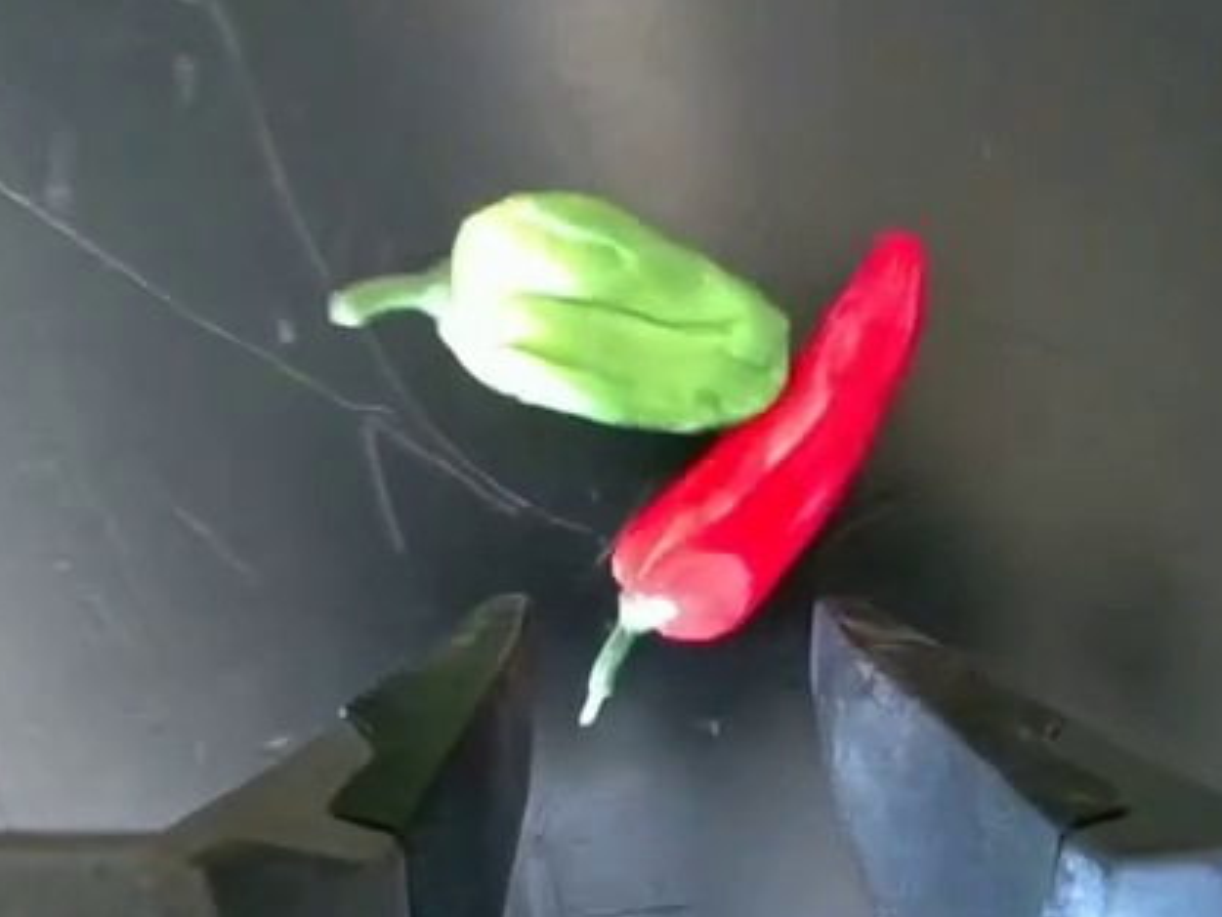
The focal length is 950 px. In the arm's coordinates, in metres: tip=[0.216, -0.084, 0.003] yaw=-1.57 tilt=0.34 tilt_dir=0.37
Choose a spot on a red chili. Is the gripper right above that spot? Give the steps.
Red chili: pixel (783, 470)
Where the gripper would land: (686, 644)
Error right in the image: about 0.011 m
Error up in the image: about 0.020 m
Image right, in the arm's axes = (cos(yaw), sin(yaw)) = (cos(-1.57), sin(-1.57)) = (0.001, -1.000)
Image up, in the arm's axes = (-sin(yaw), cos(yaw)) = (1.000, 0.001)
Move = error right * image right + error up * image up = 0.011 * (0.001, -1.000) + 0.020 * (1.000, 0.001) = (0.020, -0.011) m
New position = tip + move = (0.216, -0.084) + (0.020, -0.011) = (0.236, -0.095) m
Length of the move = sqrt(0.020^2 + (-0.011)^2) = 0.023 m
Lined up (within 0.02 m)? 0.023 >= 0.02, so no
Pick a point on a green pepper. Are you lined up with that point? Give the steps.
Green pepper: pixel (605, 309)
Where the gripper would land: (686, 644)
Error right in the image: about -0.008 m
Error up in the image: about 0.037 m
Image right, in the arm's axes = (cos(yaw), sin(yaw)) = (cos(-1.57), sin(-1.57)) = (0.001, -1.000)
Image up, in the arm's axes = (-sin(yaw), cos(yaw)) = (1.000, 0.001)
Move = error right * image right + error up * image up = -0.008 * (0.001, -1.000) + 0.037 * (1.000, 0.001) = (0.037, 0.008) m
New position = tip + move = (0.216, -0.084) + (0.037, 0.008) = (0.253, -0.076) m
Length of the move = sqrt(0.037^2 + 0.008^2) = 0.038 m
Lined up (within 0.02 m)? 0.038 >= 0.02, so no
